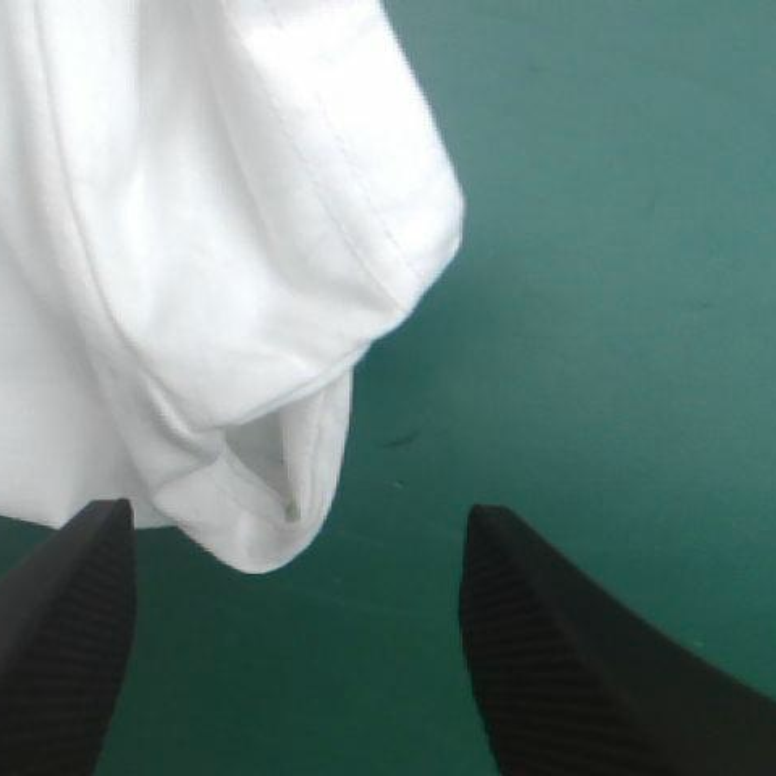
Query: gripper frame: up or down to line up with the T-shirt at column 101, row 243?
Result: Up
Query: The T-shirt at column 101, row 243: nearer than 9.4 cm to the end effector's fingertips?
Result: Yep
